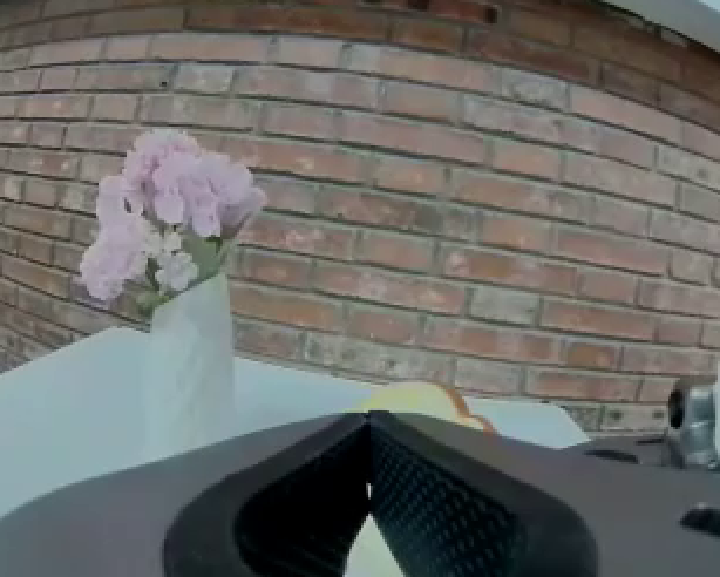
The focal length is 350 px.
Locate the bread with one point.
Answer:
(425, 404)

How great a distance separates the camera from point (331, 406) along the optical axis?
0.487 m

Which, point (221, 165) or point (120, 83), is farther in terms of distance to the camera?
point (120, 83)

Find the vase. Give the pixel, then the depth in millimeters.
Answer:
(193,353), 247 millimeters

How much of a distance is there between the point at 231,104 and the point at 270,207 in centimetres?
18.6

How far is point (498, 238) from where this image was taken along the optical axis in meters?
0.518

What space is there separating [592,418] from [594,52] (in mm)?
640

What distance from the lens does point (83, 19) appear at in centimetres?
48.9

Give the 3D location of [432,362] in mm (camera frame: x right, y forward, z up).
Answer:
(116, 561, -120)

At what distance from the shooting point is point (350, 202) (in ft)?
1.726

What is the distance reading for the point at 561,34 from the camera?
44.3 centimetres

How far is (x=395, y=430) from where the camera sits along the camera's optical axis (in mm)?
100

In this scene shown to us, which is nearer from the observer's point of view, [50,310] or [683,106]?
[683,106]

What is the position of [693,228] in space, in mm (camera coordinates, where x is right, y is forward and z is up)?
(598, 484, 94)

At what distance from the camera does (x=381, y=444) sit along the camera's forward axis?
10.1cm

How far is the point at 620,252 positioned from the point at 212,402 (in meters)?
0.614

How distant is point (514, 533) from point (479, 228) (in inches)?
19.90

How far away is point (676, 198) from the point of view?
0.478 metres
